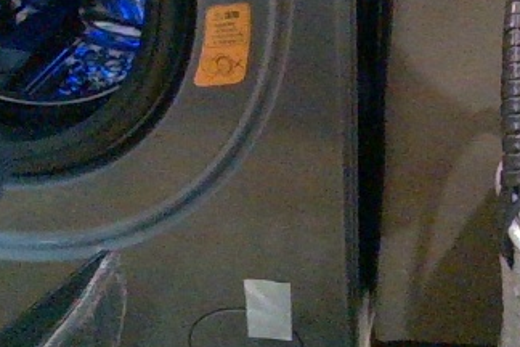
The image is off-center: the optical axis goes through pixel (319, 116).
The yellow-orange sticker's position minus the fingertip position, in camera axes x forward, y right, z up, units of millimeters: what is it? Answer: (355, -76, 74)
